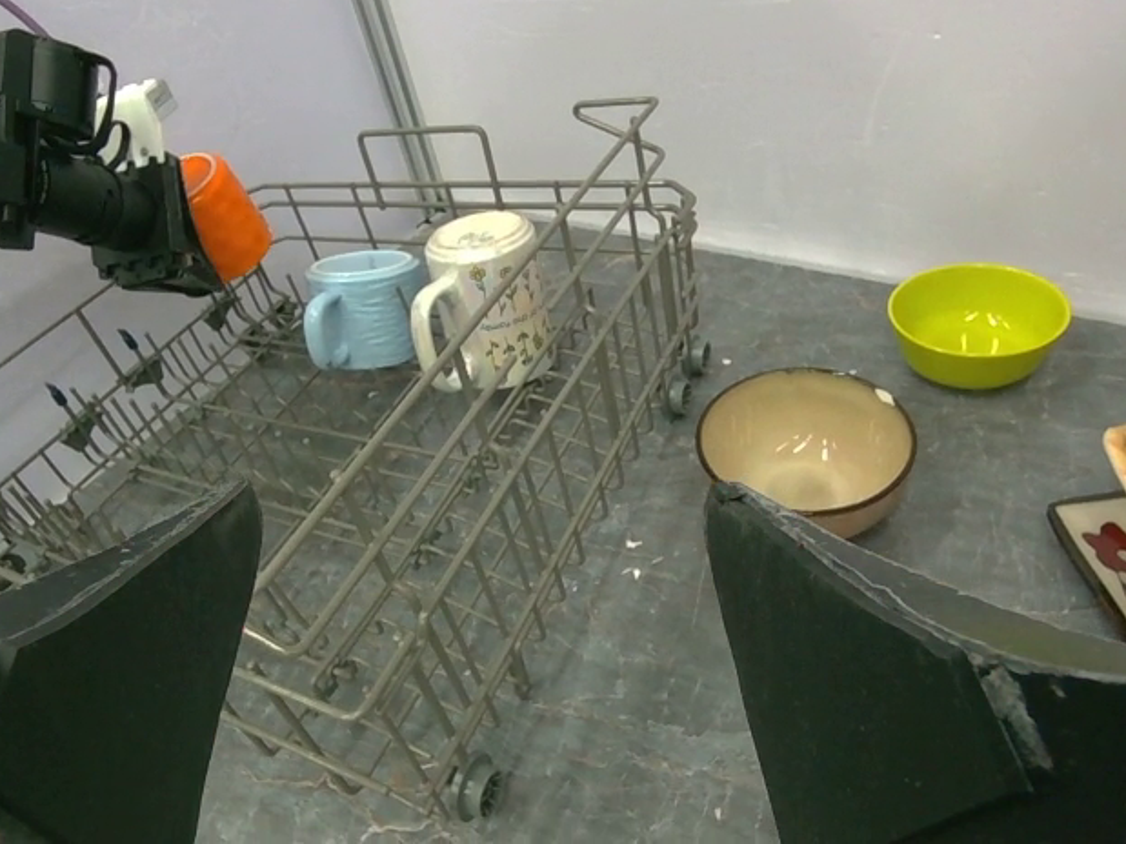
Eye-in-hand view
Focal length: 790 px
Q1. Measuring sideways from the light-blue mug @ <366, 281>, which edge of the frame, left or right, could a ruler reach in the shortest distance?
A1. left

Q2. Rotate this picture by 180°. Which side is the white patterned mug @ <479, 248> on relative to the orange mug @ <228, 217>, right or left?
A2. left

